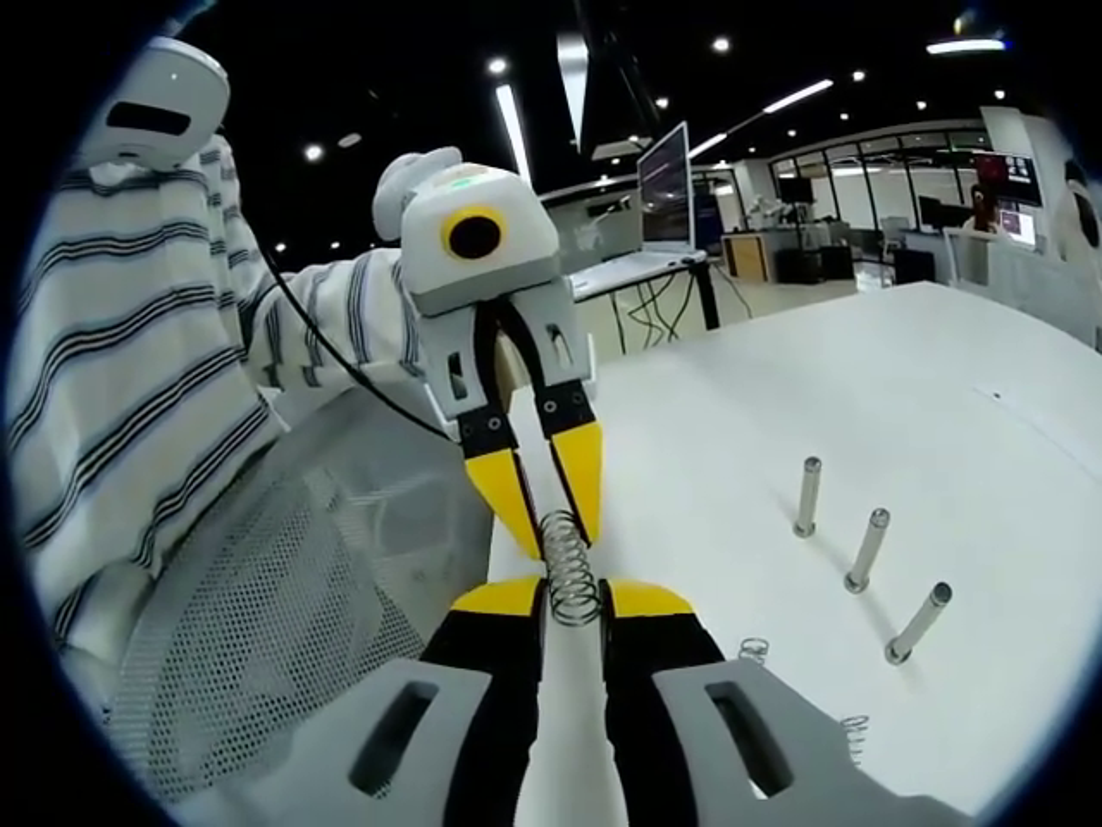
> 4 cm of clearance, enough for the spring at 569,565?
Yes
